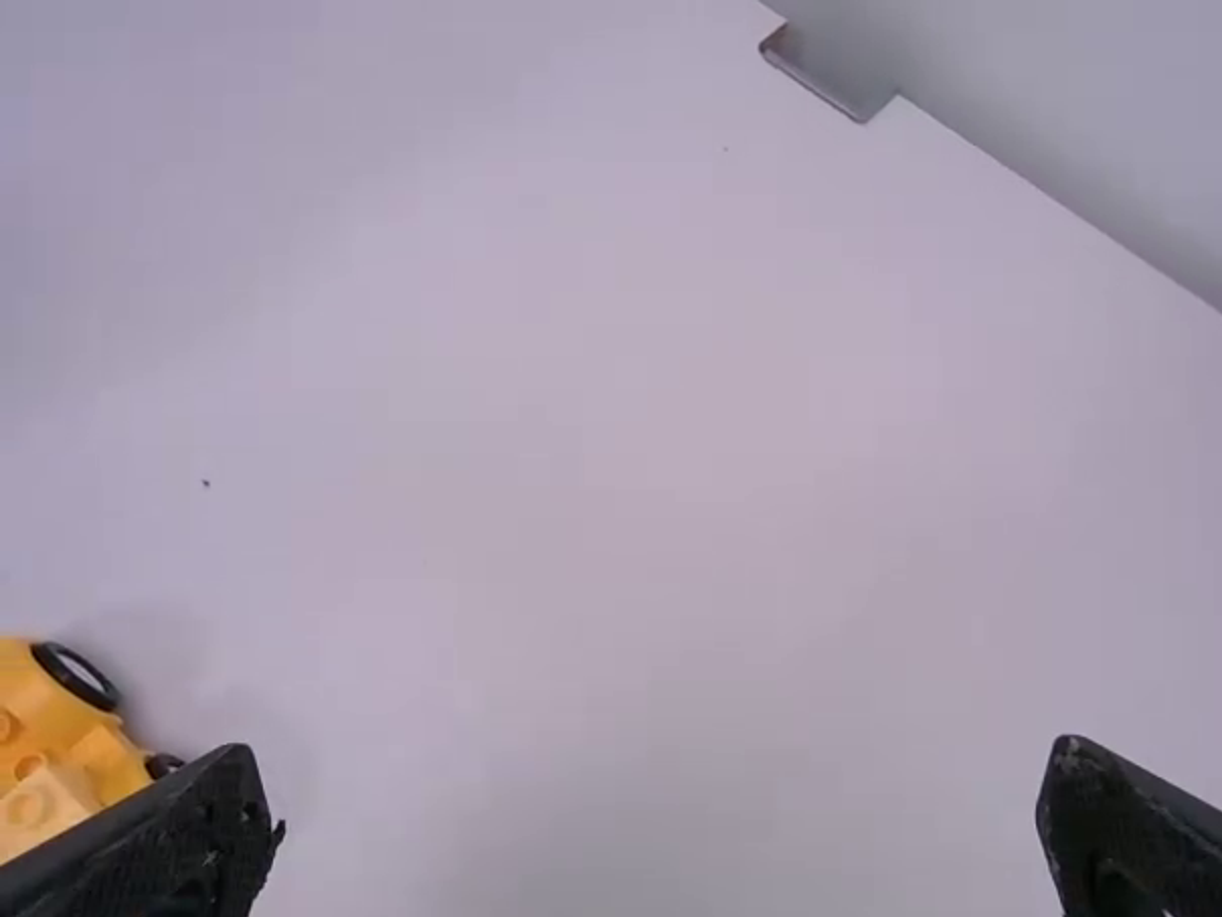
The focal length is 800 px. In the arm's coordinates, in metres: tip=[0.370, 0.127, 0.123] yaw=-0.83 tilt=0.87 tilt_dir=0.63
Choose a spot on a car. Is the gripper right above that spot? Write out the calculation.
Car: pixel (61, 756)
Going straight down, the gripper lands at: (595, 819)
Error right in the picture ≈ -0.147 m
Error up in the picture ≈ 0.015 m
Picture right, in the arm's axes = (cos(yaw), sin(yaw)) = (cos(-0.83), sin(-0.83)) = (0.675, -0.738)
Picture up, in the arm's axes = (-sin(yaw), cos(yaw)) = (0.738, 0.675)
Move = error right × picture right + error up × picture up = -0.147 × (0.675, -0.738) + 0.015 × (0.738, 0.675) = (-0.088, 0.119) m
New position = tip + move = (0.370, 0.127) + (-0.088, 0.119) = (0.282, 0.246) m
Length of the move = √((-0.088)² + 0.119²) = 0.148 m
Lined up (within 0.02 m)? 0.148 ≥ 0.02, so no
